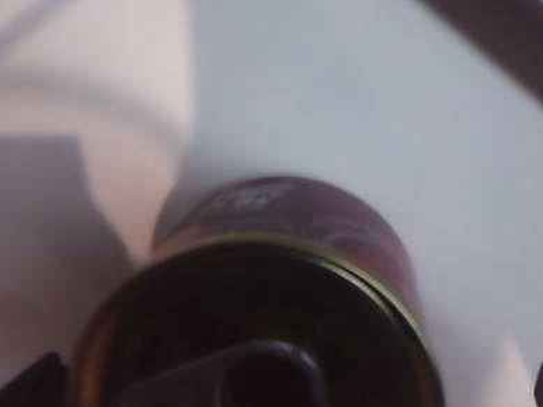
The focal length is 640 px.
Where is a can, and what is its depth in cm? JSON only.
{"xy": [265, 344], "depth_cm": 9.5}
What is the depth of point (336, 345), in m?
0.09
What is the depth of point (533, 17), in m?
0.12
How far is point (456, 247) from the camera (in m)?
0.13
